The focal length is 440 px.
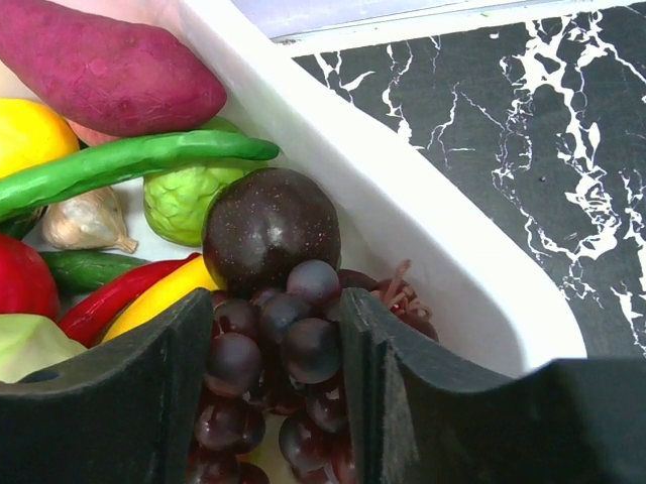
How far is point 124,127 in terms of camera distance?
188mm

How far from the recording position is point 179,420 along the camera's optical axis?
0.371ft

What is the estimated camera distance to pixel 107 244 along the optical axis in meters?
0.26

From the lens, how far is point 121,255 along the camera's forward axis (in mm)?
262

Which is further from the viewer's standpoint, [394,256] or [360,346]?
[394,256]

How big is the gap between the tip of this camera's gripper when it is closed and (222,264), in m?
0.04

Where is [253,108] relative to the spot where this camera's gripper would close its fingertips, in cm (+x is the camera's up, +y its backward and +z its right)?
(7.4, -3.3, -1.3)

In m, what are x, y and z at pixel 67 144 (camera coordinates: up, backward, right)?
(0.053, -0.232, -0.141)

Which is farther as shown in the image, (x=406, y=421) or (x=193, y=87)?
(x=193, y=87)

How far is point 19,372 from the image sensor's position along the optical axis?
131mm

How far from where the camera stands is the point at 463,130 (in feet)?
0.93

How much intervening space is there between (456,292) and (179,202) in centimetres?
13.6

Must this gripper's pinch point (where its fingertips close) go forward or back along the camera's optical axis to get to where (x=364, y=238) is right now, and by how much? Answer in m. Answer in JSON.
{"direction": "forward", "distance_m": 0.045}

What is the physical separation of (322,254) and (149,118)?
9.5 cm

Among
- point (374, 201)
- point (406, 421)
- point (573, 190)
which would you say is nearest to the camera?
point (406, 421)

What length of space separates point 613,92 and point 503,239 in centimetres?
22.3

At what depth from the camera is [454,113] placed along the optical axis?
0.931ft

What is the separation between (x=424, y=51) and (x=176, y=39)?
0.565 feet

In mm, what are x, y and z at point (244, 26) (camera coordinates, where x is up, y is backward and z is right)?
(70, -141, -26)

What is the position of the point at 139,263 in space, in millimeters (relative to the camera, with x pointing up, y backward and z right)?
(-13, -256, -110)

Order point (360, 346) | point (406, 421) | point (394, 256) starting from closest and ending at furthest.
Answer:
1. point (406, 421)
2. point (360, 346)
3. point (394, 256)

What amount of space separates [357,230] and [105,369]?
13.3 cm

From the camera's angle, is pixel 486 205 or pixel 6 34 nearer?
pixel 6 34

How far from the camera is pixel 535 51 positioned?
0.945 ft

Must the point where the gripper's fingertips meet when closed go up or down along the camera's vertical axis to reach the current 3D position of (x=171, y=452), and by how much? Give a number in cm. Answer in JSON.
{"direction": "down", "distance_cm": 3.4}

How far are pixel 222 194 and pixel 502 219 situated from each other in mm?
174

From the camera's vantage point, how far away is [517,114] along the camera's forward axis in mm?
282
